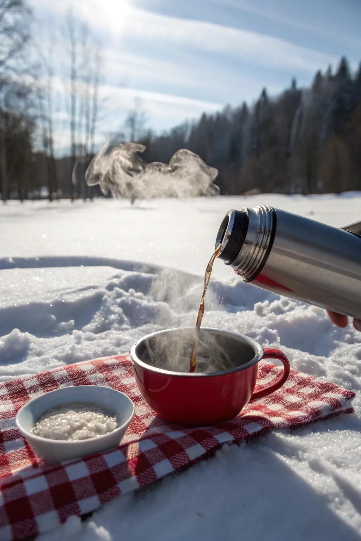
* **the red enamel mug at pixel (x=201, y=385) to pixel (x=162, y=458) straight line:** 2.3 inches.
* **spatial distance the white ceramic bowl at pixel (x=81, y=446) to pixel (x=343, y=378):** 11.9 inches.
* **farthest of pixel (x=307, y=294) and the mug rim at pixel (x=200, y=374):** Pixel (x=307, y=294).
